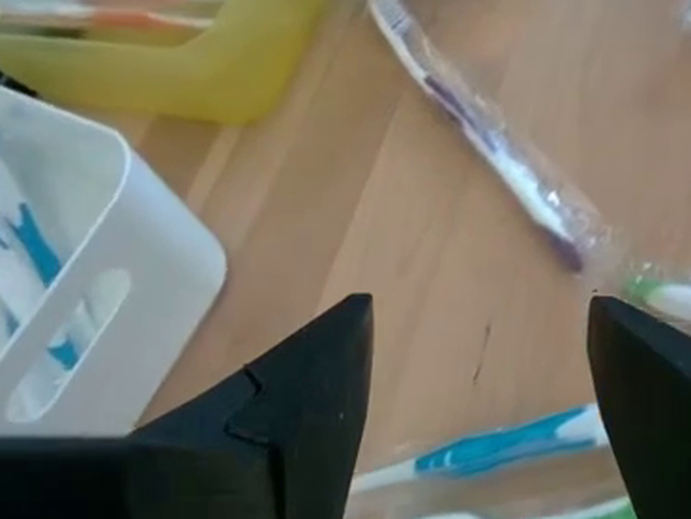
Going 10 cm along the direction the fingers point: short of the purple toothbrush seen at (484, 154) still? Answer: yes
right of the claw: the purple toothbrush seen at (484, 154)? Answer: yes
